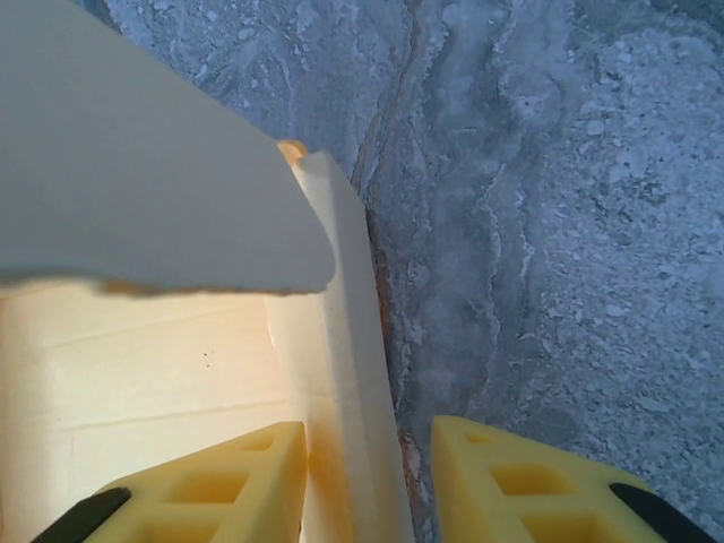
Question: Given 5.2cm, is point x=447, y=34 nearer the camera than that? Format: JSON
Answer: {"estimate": false}

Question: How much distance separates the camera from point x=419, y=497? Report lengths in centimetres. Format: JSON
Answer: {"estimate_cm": 11.5}

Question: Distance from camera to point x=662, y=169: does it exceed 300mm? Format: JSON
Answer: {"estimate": false}

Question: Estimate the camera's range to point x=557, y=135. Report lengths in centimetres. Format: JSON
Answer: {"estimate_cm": 11.3}

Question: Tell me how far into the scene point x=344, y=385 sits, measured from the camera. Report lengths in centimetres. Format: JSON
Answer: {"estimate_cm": 9.3}

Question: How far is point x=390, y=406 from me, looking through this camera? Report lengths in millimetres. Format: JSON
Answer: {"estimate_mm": 115}

